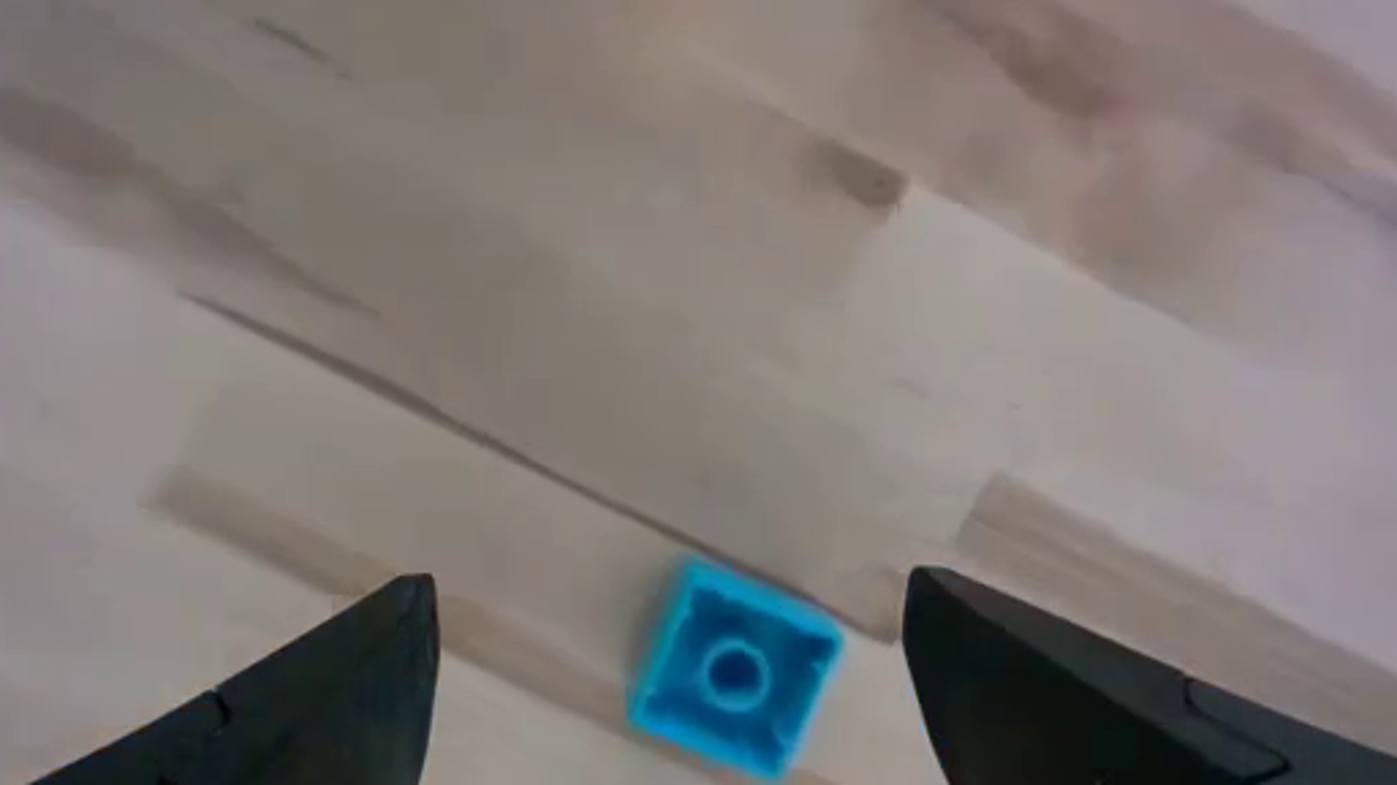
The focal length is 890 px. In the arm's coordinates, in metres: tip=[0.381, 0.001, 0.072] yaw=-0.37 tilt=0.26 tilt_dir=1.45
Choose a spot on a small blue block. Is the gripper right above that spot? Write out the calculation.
Small blue block: at (735, 669)
Where the gripper would land: (684, 518)
Error right in the picture ≈ 0.010 m
Error up in the picture ≈ -0.026 m
Picture right, in the arm's axes = (cos(yaw), sin(yaw)) = (cos(-0.37), sin(-0.37)) = (0.932, -0.362)
Picture up, in the arm's axes = (-sin(yaw), cos(yaw)) = (0.362, 0.932)
Move = error right × picture right + error up × picture up = 0.010 × (0.932, -0.362) + (-0.026) × (0.362, 0.932) = (0.000, -0.028) m
Goal = tip + move = (0.381, 0.001) + (0.000, -0.028) = (0.381, -0.027) m
Length of the move = √(0.000² + (-0.028)²) = 0.028 m
Lined up (within 0.02 m)? 0.028 ≥ 0.02, so no
